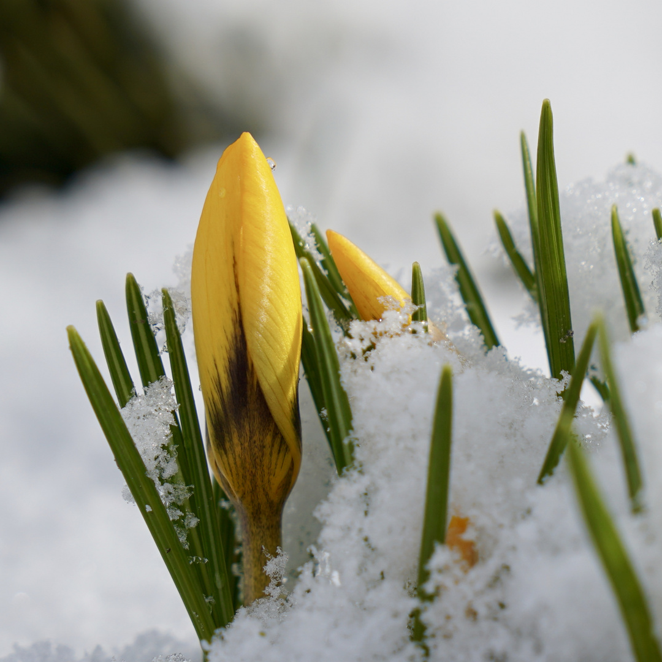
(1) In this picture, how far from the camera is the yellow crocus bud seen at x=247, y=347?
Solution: 2.8 inches
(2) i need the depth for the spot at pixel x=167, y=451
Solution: 3.2 inches
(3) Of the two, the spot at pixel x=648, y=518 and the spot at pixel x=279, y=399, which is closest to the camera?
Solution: The spot at pixel x=648, y=518
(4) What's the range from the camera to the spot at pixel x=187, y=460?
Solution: 3.3 inches
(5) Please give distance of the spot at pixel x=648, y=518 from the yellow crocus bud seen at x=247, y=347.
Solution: 1.7 inches
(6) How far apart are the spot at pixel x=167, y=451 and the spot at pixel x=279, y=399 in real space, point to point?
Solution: 0.8 inches
